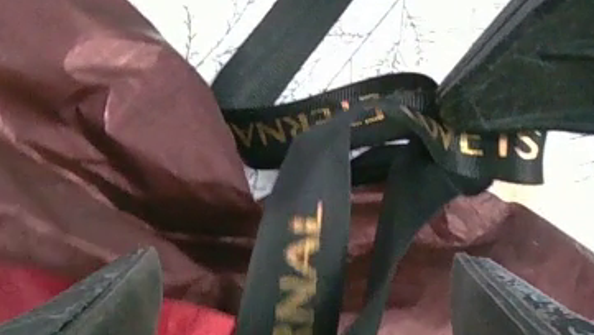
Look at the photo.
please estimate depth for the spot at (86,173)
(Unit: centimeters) The spot at (86,173) sits about 20.7 cm away.
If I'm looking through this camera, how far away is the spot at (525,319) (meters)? About 0.101 m from the camera.
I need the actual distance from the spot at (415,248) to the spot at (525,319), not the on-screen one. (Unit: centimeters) Approximately 14.4 cm.
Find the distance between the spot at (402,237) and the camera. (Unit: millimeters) The spot at (402,237) sits about 176 mm away.
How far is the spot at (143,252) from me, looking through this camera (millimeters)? Roughly 144 mm from the viewpoint.
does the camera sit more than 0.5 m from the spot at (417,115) No.
